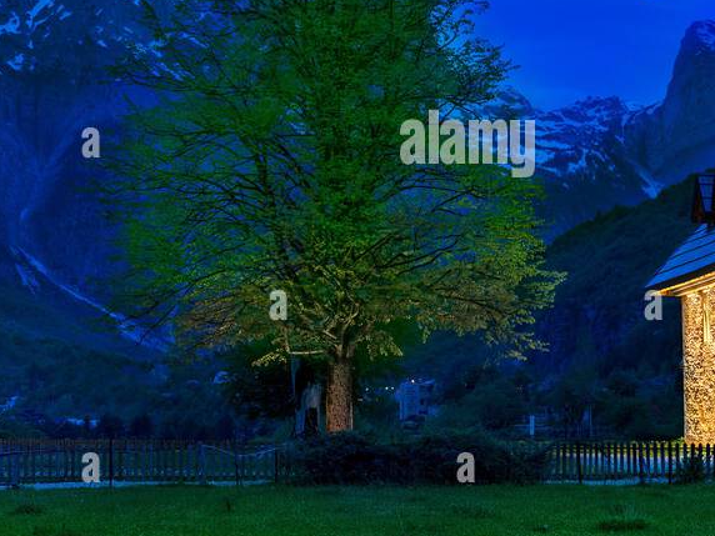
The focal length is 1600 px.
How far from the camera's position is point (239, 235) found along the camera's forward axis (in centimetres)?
3743

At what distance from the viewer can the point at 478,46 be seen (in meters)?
38.1

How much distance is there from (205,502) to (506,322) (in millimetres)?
10627

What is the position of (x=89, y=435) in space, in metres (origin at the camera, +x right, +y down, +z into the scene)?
(-11.60, 7.25, 70.82)

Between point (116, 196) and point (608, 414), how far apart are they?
32565 mm

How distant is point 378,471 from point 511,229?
22.4 feet

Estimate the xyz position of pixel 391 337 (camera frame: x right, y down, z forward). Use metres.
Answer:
(0.88, 1.77, 40.67)

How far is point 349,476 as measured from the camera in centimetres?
3436

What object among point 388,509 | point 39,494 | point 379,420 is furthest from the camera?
point 379,420

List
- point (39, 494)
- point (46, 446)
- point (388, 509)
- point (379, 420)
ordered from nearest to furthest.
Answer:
point (388, 509), point (39, 494), point (46, 446), point (379, 420)

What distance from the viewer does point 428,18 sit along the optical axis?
123ft

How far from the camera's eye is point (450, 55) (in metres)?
37.6

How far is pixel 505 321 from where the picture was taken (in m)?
37.9

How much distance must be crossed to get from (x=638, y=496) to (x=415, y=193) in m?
10.7

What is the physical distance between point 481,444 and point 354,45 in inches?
365

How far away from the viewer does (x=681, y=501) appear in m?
28.7

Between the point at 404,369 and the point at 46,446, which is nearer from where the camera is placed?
the point at 46,446

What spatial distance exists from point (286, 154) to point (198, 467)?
7.74 m

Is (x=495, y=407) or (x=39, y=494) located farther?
(x=495, y=407)

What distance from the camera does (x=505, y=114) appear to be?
40462mm

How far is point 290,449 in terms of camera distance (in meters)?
35.3

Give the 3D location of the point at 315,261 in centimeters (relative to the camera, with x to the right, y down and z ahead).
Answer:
(-93, -14, 3605)

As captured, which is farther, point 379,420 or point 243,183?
point 379,420
